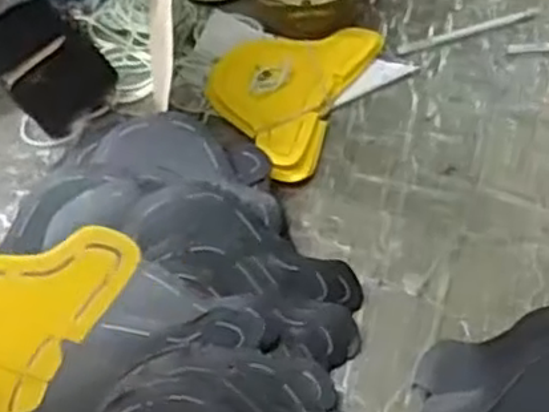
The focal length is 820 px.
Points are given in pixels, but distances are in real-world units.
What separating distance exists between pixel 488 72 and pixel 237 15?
18.3 cm

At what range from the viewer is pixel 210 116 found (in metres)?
0.548

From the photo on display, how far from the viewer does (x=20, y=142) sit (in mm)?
548

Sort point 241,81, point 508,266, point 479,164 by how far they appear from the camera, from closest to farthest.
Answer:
point 508,266, point 479,164, point 241,81

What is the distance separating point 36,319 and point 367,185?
0.220 m

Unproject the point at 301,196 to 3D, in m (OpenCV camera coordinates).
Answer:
(0.017, -0.006, 0.501)

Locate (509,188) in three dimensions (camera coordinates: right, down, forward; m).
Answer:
(0.143, -0.011, 0.485)

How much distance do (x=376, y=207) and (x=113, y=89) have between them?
195 millimetres

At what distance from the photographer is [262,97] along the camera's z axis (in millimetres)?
539

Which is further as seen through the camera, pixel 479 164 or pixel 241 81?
pixel 241 81

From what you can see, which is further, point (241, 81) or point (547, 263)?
point (241, 81)

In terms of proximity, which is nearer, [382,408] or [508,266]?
[382,408]

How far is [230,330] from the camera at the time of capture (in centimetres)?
41.0

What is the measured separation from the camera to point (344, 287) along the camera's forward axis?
0.449 metres

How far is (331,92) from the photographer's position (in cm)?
54.1

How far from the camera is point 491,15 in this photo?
58.3 cm

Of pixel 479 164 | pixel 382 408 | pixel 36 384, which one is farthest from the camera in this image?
pixel 479 164

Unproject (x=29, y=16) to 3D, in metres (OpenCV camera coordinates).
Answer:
(-0.140, -0.110, 0.504)

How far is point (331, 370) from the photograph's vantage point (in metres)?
0.425

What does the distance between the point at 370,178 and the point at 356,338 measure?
11.4 centimetres

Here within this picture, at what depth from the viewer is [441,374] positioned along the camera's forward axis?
0.407 meters

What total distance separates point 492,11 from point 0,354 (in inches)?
16.17

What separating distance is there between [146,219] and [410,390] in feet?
0.543
